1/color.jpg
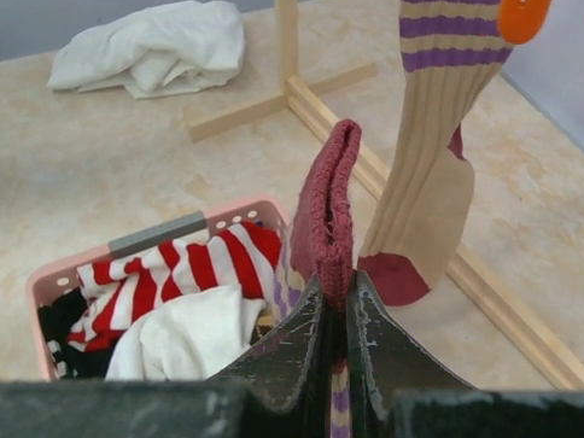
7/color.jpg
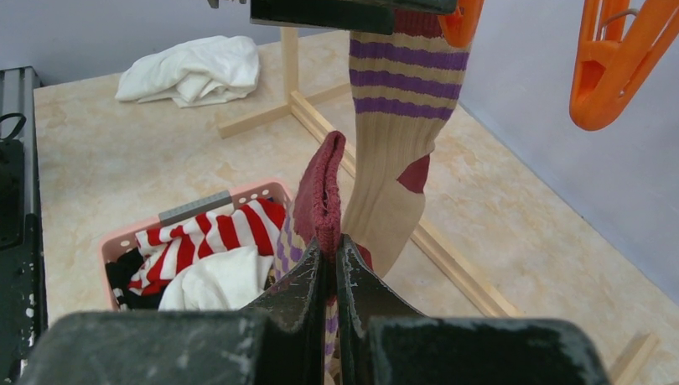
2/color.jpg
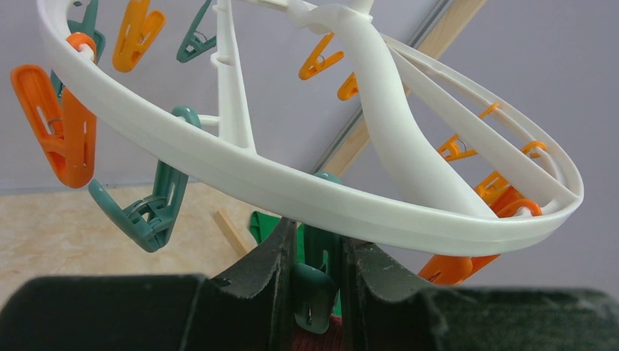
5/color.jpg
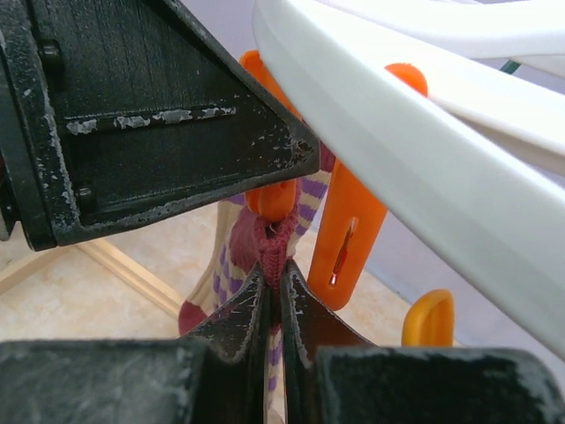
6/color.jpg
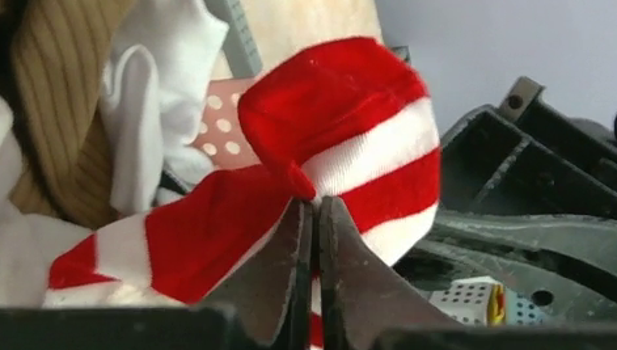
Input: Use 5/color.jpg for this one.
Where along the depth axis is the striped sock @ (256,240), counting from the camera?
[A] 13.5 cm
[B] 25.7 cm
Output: A
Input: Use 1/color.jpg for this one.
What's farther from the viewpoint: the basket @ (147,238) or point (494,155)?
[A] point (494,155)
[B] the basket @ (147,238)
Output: A
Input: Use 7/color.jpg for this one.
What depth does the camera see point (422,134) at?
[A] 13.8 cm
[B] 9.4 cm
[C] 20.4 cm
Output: C
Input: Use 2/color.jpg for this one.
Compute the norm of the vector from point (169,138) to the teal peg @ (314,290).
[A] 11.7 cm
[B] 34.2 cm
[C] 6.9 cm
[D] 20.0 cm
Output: C
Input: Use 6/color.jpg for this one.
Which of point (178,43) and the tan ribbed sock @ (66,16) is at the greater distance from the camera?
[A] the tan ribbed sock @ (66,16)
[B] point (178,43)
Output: B
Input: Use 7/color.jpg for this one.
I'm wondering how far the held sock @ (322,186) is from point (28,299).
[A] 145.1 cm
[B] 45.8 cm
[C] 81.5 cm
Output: B
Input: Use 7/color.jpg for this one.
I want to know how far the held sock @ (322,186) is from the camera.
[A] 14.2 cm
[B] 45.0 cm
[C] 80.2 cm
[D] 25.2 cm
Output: A
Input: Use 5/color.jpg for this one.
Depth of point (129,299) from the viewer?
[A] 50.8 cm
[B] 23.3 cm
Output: A
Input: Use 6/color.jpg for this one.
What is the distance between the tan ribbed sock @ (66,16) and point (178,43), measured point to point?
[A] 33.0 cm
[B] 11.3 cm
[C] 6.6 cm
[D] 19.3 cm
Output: C
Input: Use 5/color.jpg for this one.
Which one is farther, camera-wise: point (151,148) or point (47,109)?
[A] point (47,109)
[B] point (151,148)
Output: B
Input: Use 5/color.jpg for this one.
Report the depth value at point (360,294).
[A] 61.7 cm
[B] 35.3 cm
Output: A
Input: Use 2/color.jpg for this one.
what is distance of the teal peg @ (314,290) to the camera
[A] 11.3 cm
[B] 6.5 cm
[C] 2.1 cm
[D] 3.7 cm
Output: A
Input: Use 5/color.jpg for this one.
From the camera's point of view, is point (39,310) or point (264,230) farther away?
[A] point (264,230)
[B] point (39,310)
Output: B
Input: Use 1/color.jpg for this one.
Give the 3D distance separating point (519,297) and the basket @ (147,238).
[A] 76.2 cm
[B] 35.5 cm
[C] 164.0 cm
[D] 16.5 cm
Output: B
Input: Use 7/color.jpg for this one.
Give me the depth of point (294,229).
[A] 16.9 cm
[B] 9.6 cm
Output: A
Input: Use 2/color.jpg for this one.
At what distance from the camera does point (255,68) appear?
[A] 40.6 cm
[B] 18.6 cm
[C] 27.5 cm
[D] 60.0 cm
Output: D
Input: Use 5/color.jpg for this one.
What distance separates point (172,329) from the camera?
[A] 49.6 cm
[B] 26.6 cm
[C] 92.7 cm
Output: A
